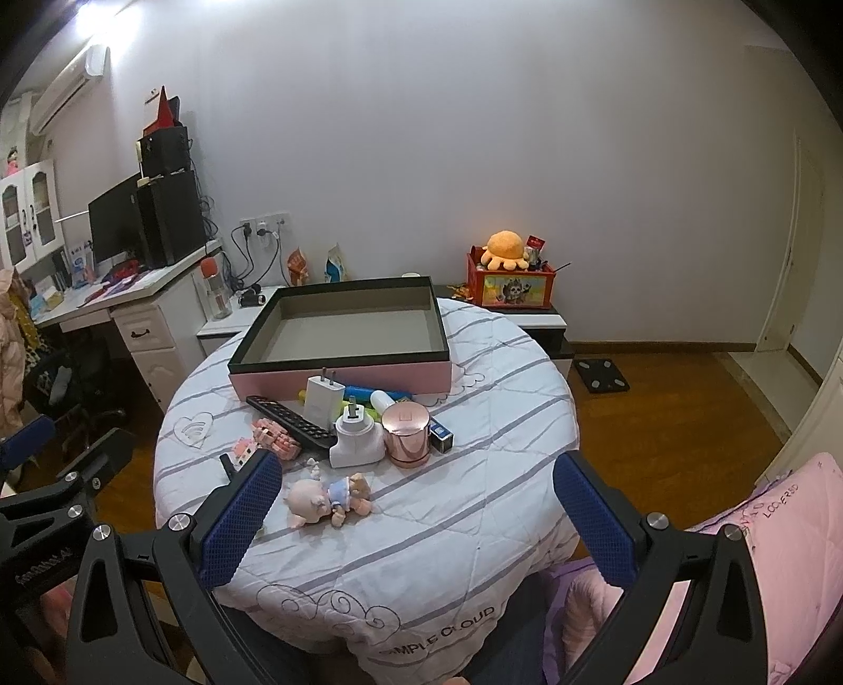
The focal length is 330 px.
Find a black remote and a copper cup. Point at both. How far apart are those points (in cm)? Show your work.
Black remote: pixel (309, 433), depth ≈ 31.7 cm
Copper cup: pixel (405, 422), depth ≈ 30.0 cm
Offset in the image plane ≈ 10.2 cm
Depth offset = 31.7 - 30.0 = 1.7 cm
Total distance = sqrt(offset in the image plane^2 + depth offset^2) = sqrt(10.2^2 + 1.7^2) = 10.3 cm
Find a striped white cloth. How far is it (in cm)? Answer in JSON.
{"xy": [417, 581], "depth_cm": 21.7}
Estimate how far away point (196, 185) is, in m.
1.09
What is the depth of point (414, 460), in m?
0.31
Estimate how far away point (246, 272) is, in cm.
137.5
